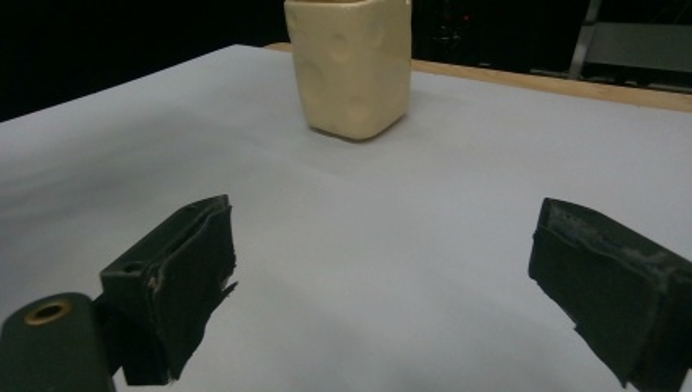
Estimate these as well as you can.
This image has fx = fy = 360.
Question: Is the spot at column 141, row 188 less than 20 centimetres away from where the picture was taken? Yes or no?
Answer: No

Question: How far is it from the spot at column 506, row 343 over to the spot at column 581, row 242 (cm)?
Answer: 10.2 centimetres

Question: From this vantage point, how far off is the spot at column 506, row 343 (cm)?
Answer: 15.7 centimetres

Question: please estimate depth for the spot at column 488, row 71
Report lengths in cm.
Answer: 47.3 centimetres

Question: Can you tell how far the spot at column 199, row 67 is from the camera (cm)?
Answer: 54.9 centimetres

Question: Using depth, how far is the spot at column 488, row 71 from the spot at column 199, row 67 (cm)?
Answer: 42.6 centimetres

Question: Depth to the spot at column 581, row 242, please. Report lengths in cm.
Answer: 7.5 centimetres

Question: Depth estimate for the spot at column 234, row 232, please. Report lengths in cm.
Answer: 23.5 centimetres

